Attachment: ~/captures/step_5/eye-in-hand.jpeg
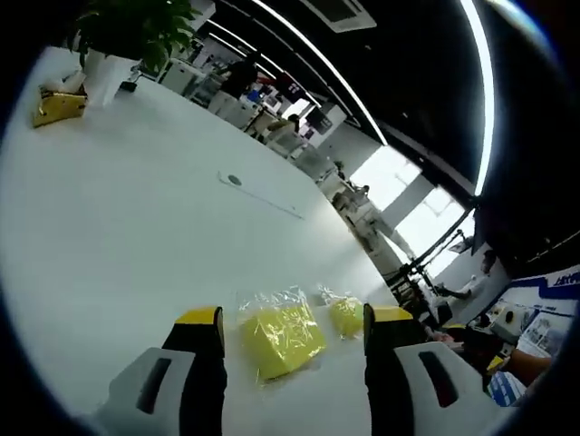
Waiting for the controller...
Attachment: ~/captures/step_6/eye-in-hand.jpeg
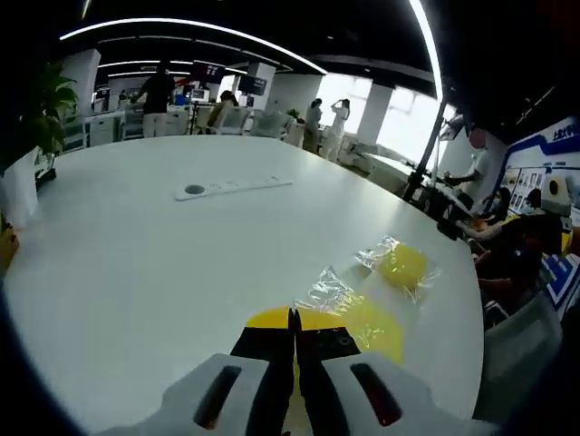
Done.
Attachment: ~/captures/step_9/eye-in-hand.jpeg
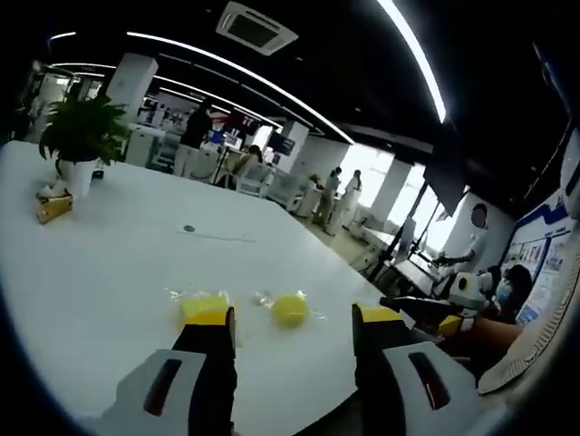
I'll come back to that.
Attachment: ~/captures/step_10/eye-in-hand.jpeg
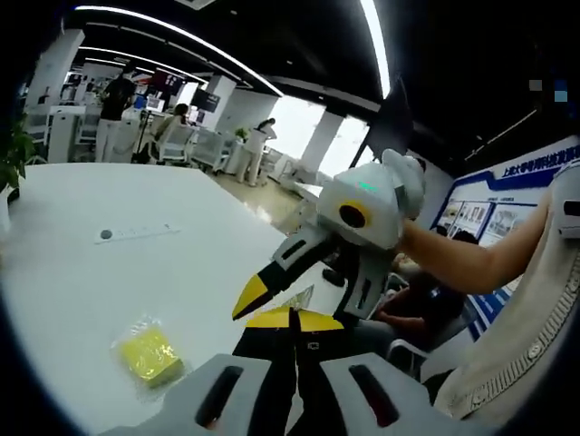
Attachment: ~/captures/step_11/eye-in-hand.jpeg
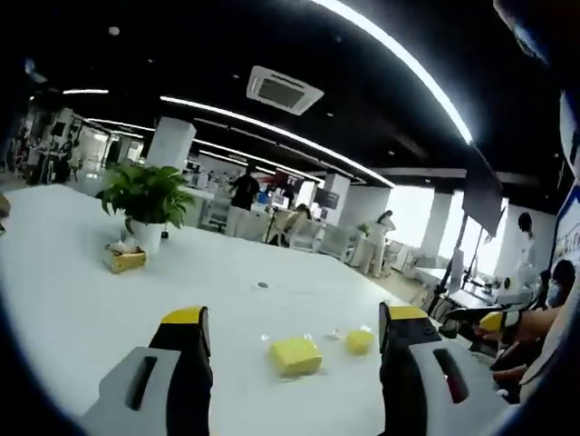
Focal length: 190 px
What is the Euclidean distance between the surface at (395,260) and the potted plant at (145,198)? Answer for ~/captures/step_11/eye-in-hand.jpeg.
It comes to 495.1cm.
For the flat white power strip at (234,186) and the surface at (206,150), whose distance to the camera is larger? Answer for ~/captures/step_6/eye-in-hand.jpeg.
It's the surface at (206,150).
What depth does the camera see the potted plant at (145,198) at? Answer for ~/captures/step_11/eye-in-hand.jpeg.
About 46.5cm from the camera.
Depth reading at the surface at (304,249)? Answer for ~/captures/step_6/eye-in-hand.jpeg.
Maybe 27.6cm.
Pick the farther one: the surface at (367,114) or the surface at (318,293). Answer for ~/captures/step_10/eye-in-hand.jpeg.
It would be the surface at (367,114).
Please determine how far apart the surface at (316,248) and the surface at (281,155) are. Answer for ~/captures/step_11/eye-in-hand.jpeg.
About 436.3cm apart.
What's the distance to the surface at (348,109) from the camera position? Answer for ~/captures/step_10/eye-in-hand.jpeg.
About 445.9cm from the camera.
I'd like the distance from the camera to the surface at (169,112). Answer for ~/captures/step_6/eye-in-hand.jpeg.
About 196.7cm.
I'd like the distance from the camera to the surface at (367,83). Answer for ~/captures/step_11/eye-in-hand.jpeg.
Roughly 179.9cm from the viewpoint.
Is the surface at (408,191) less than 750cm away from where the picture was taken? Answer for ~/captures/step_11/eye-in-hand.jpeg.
Yes.
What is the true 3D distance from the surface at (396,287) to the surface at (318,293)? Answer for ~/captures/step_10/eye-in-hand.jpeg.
~118.7cm
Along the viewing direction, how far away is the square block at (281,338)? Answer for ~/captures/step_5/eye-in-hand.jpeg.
About 17.0cm from the camera.
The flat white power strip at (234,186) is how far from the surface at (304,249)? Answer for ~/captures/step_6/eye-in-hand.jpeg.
21.5cm
